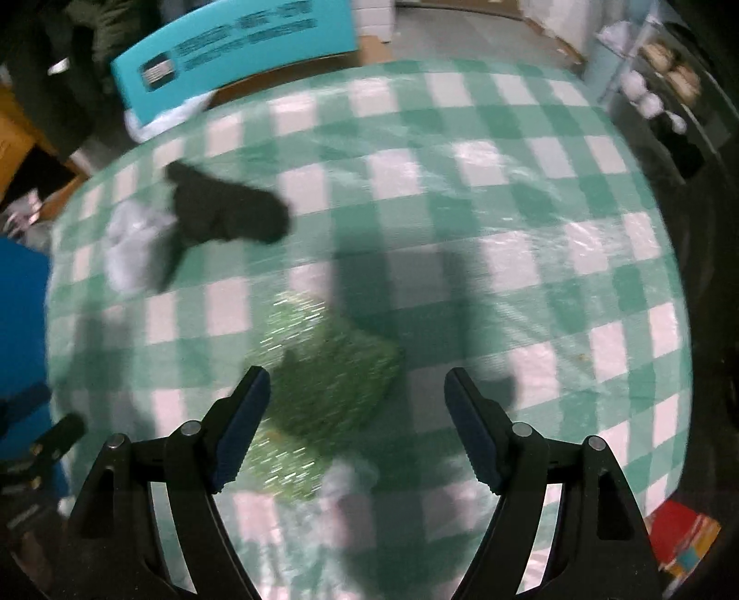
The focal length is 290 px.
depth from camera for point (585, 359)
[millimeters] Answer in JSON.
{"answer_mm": 128}
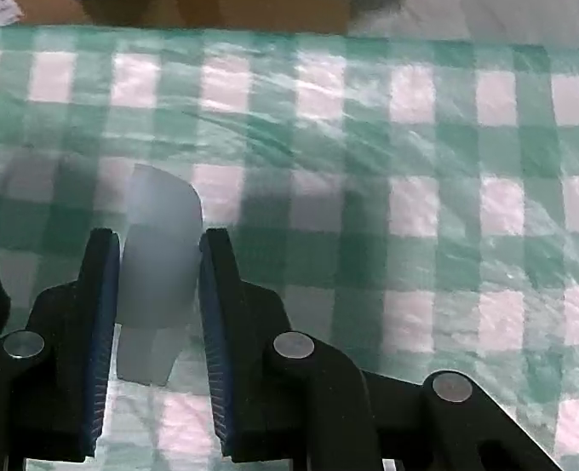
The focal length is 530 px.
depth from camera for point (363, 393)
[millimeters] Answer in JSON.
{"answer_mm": 77}
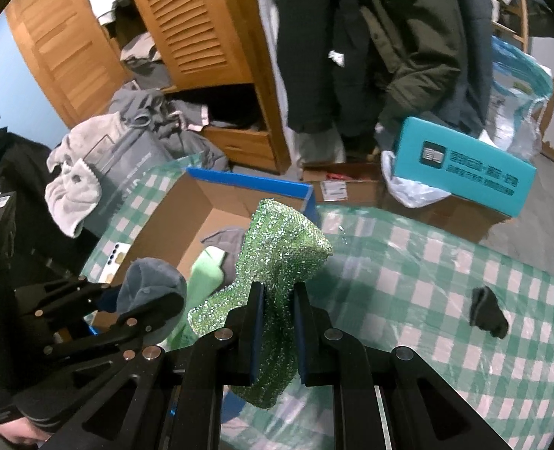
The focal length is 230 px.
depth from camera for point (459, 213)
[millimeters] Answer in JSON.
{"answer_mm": 442}
